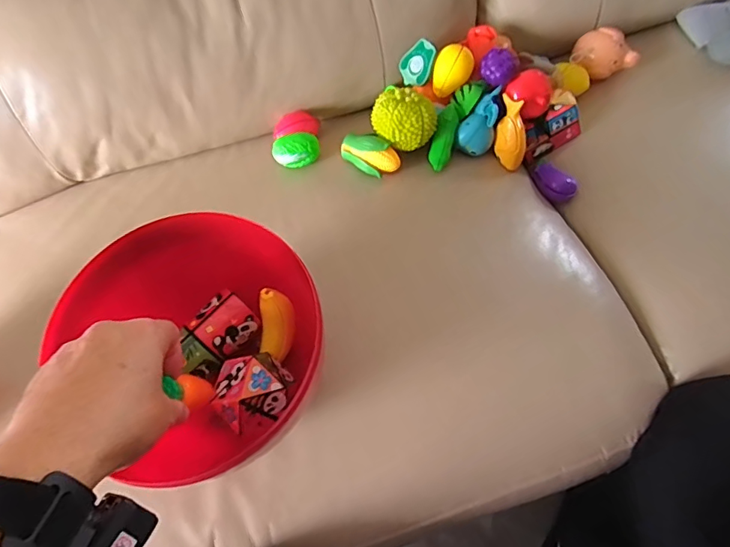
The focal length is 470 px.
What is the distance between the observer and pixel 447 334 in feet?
1.729

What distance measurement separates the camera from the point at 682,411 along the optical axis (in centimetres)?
47.0

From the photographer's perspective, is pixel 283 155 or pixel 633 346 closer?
pixel 633 346

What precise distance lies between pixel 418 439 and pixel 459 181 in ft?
1.034

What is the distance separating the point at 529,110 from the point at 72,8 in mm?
545

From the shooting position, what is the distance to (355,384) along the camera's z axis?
486 mm

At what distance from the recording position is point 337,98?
0.629 m

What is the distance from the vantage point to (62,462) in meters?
0.222

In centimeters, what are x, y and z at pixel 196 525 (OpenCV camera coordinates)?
(-15.4, 22.9, 42.4)

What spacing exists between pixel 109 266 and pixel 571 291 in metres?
0.467

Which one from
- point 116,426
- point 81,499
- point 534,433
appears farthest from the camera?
point 534,433

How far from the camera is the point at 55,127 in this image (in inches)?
22.28

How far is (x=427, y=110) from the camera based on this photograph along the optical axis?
1.825ft

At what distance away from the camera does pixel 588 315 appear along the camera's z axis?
51.6 cm

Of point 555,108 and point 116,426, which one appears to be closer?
point 116,426

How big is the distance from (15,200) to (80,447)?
56.6 centimetres

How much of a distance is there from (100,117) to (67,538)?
0.502 metres

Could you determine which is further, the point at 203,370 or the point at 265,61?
the point at 265,61

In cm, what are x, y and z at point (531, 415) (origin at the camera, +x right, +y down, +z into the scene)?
(17.4, 14.8, 48.7)

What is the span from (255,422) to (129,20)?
470 mm

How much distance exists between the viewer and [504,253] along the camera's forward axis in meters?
0.549

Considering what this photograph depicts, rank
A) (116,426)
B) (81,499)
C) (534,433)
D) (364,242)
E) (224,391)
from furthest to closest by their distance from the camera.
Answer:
(364,242) → (534,433) → (224,391) → (116,426) → (81,499)

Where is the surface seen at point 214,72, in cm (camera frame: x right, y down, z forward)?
(-18.3, -24.3, 56.4)
